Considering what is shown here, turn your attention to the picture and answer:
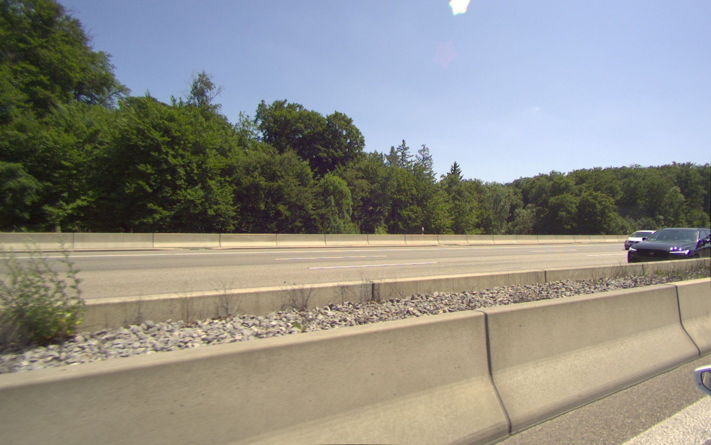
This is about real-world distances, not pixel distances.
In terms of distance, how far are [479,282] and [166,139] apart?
122 feet

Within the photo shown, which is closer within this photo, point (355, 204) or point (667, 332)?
point (667, 332)

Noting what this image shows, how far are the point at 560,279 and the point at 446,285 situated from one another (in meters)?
2.53

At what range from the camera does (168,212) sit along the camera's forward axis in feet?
111

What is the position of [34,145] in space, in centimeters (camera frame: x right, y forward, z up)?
(-2814, 3166, 668)

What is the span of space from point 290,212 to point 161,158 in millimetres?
13764

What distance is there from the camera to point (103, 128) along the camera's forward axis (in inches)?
1334

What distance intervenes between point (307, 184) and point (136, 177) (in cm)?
1624

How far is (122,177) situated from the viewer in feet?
112

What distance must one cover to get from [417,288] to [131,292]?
598cm

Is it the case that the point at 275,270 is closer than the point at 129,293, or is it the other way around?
the point at 129,293

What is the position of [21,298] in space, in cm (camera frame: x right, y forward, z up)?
(-623, 674, -130)

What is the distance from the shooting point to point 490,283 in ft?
18.4

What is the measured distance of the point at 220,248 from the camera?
65.2 ft

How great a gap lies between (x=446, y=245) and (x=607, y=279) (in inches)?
789

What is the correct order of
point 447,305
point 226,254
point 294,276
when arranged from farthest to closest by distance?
point 226,254 → point 294,276 → point 447,305

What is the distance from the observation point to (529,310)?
3.15m

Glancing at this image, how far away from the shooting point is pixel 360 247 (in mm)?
22613

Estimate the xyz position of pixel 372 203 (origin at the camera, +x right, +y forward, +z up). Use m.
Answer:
(2.81, 71.94, 4.06)

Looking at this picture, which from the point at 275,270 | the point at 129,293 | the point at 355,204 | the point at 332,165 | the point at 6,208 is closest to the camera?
the point at 129,293

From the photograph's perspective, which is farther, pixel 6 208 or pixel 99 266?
pixel 6 208

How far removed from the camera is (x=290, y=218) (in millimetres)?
42289

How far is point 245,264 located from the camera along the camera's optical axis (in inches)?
495
